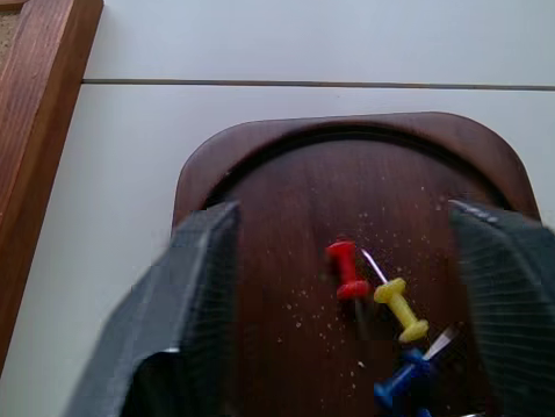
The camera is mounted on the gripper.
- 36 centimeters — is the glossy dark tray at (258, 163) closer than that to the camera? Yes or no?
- Yes.
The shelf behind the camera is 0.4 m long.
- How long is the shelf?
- 0.4 m
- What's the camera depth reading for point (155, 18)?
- About 18.7 centimeters.
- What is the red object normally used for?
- It is a pushpin, used for fixing paper to a board.
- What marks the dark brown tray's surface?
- It is dotted with small pale specks.
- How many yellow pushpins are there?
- There is one yellow pushpin.
